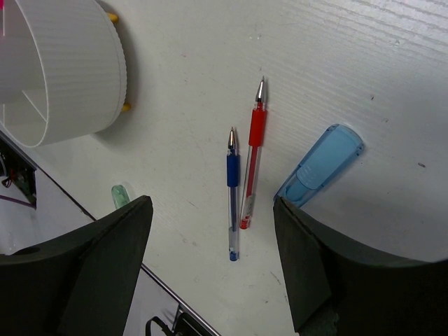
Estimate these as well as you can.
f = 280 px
- Give me the fingertip distance to the red pen at (x=259, y=112).
- around 10 cm
- Please report the left/right offset of the blue highlighter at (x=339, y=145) from the gripper.
- 8 cm to the right
- Is the blue pen at (x=232, y=150) at a distance of less than 5.1 cm from the tips of the gripper fingers?
- no
